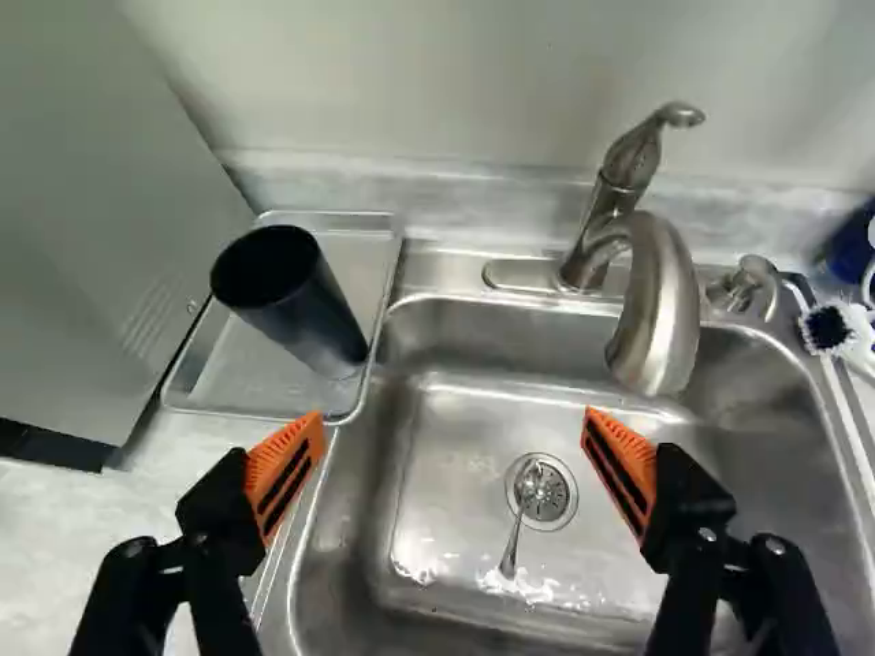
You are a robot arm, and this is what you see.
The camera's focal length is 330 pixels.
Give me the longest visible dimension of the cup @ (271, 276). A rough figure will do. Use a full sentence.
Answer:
Measured along its longest side, the cup @ (271, 276) is about 16 centimetres.
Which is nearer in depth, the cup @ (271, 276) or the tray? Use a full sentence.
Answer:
Checking the cup @ (271, 276) against the tray, the one with less depth is the cup.
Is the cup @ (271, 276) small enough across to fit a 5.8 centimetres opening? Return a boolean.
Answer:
False
